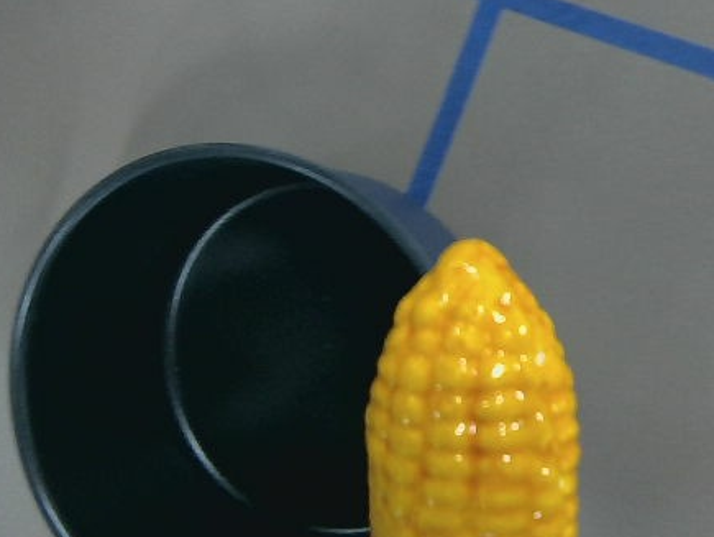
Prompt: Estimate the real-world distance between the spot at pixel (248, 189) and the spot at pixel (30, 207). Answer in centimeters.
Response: Approximately 12.6 centimeters.

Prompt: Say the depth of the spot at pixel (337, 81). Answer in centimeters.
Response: 32.1 centimeters.

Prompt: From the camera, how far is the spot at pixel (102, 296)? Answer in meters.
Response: About 0.309 meters.

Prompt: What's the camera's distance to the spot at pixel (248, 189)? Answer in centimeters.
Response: The depth is 32.4 centimeters.

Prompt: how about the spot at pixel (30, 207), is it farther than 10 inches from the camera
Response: Yep.

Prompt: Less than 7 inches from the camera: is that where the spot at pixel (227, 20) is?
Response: Nope.

